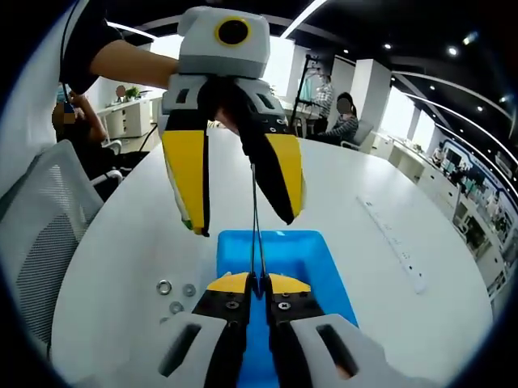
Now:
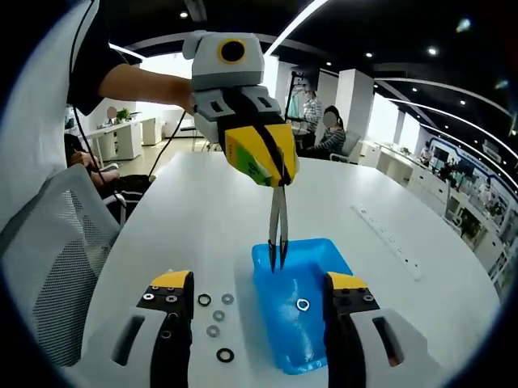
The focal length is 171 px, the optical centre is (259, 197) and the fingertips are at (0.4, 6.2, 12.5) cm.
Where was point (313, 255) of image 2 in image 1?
[300, 249]
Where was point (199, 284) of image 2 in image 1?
[163, 270]
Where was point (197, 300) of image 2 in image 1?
[156, 287]
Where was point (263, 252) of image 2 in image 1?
[232, 240]
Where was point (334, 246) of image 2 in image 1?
[324, 242]
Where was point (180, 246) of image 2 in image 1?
[154, 228]
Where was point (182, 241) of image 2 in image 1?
[158, 223]
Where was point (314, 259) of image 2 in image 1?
[300, 255]
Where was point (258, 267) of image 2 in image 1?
[222, 257]
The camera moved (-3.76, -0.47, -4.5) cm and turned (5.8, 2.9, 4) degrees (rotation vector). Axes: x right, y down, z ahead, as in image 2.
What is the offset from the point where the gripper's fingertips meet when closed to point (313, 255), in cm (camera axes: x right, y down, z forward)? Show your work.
Same point in image 1: (300, 249)
Lens distortion: too large to triangulate
Depth by eye ≈ 24.7 cm
Right of the camera ≈ 8.4 cm
Down from the camera ≈ 9.0 cm
Offset = (right, down, depth) − fingertips = (8.4, 9.0, 24.7) − (0.4, 6.2, 12.5) = (8.0, 2.8, 12.2) cm
Would the fingertips close on that exact spot? no
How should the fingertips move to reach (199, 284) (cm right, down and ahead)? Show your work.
Same point in image 1: (163, 270)
Lens distortion: too large to triangulate
Depth by eye ≈ 20.3 cm
Right of the camera ≈ -8.2 cm
Down from the camera ≈ 11.9 cm
Offset = (right, down, depth) − fingertips = (-8.2, 11.9, 20.3) − (0.4, 6.2, 12.5) = (-8.6, 5.7, 7.8) cm
Would the fingertips close on that exact spot? no
